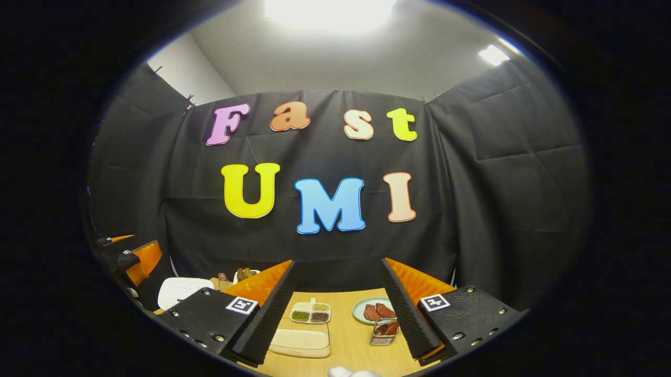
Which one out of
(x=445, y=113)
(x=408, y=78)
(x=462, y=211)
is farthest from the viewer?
(x=408, y=78)

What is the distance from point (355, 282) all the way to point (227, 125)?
125.9cm

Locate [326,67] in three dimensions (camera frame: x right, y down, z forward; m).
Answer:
(-0.128, -1.693, 1.503)

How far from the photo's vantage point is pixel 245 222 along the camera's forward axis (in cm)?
74.7

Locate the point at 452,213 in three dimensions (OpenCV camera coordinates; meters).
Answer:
(0.651, 0.137, 0.791)

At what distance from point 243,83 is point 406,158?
2530 millimetres

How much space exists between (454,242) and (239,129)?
4.717ft

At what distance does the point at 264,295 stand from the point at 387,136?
101.2 cm

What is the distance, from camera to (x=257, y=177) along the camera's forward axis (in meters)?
0.782

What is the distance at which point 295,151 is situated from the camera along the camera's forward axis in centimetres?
82.9

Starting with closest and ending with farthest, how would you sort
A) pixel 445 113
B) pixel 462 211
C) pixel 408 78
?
pixel 462 211, pixel 445 113, pixel 408 78

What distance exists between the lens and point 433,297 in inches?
2.49

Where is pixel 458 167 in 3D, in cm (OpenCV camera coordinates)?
(71.4, -16.1, 79.6)

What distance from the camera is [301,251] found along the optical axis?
0.770m

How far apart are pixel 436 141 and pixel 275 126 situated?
3.313 ft

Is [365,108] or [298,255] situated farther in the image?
[365,108]

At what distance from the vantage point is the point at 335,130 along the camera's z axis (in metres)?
0.880

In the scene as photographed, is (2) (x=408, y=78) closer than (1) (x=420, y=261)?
No

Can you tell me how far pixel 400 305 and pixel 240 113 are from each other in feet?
3.882

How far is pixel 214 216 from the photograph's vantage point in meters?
0.721

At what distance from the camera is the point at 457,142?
793mm

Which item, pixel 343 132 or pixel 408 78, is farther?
pixel 408 78

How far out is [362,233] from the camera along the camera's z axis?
815 mm
